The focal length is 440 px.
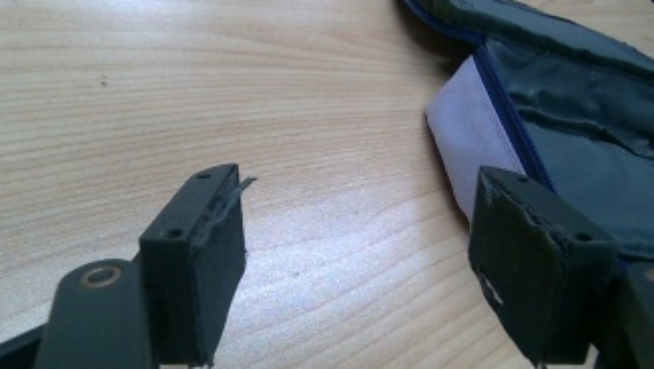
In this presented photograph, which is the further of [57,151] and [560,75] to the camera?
[560,75]

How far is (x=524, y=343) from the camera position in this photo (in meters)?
0.09

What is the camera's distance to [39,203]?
0.444 ft

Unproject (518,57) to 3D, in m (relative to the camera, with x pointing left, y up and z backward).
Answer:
(-0.109, 0.072, -0.249)

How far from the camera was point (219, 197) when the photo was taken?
9.4 centimetres

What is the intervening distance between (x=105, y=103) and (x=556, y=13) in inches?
15.01

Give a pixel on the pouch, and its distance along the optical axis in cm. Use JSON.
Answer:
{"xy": [586, 153], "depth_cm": 26.1}

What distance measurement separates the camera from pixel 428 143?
0.727ft

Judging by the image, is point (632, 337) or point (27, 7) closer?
point (632, 337)

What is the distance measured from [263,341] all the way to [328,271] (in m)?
0.04

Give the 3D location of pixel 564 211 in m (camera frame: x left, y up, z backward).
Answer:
(-0.047, -0.005, -0.085)

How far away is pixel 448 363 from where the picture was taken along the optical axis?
6.17 inches

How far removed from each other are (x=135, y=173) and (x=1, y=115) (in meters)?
0.05

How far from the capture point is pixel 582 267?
2.89 inches

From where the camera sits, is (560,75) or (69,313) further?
(560,75)

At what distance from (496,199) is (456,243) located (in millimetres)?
99

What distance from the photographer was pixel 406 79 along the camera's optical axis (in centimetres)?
24.5

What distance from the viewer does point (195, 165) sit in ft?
0.54
